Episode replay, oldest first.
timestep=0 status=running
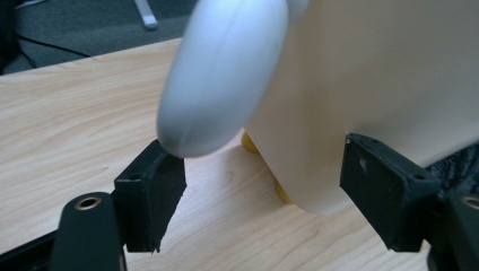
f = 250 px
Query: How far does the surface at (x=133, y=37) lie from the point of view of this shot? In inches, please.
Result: 52
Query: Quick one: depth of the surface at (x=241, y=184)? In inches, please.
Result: 10
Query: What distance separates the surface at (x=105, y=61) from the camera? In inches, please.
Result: 13
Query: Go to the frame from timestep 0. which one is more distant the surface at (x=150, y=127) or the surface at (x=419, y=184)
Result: surface at (x=150, y=127)
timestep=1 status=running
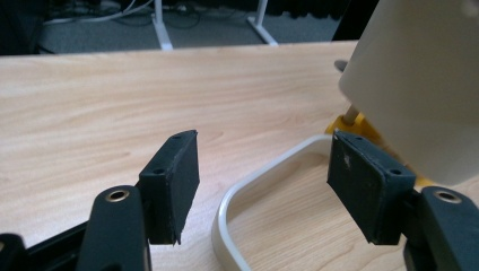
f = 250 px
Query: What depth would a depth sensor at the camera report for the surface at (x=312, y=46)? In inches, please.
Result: 18
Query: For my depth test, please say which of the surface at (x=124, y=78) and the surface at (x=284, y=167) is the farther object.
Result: surface at (x=124, y=78)
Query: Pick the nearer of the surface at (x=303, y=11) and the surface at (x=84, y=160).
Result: surface at (x=84, y=160)
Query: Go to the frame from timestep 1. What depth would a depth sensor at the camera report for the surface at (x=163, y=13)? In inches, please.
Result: 70
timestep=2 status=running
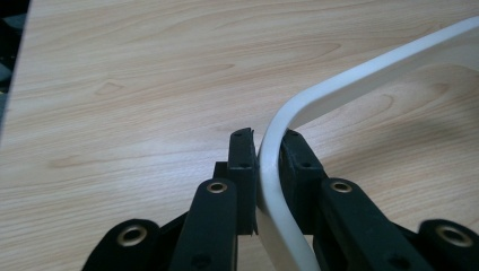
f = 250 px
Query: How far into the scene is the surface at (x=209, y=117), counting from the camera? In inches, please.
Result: 7
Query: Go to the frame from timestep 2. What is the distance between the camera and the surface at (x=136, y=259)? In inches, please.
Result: 2
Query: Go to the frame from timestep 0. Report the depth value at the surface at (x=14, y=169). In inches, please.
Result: 9
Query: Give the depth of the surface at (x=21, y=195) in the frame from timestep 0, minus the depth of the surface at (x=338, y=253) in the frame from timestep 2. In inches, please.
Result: 6
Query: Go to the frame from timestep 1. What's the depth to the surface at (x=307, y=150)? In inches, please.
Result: 11
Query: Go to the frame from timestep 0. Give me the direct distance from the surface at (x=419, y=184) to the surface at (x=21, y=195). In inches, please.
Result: 12
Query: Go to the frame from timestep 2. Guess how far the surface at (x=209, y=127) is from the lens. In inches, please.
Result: 7
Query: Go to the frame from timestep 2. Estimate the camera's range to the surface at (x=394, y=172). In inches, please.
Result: 7
